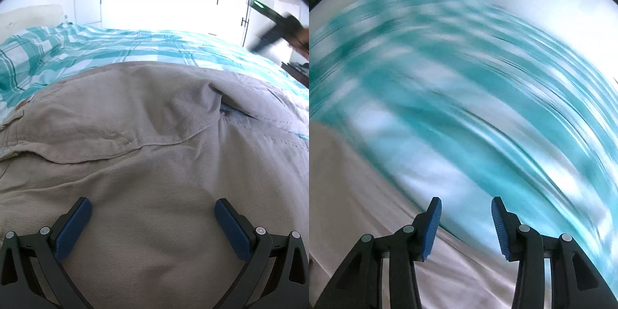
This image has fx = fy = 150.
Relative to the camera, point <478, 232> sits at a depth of 0.160 metres.
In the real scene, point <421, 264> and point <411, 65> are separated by 0.346 metres, point to point.
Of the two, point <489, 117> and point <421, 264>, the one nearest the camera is point <421, 264>.
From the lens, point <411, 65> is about 0.251 metres away.
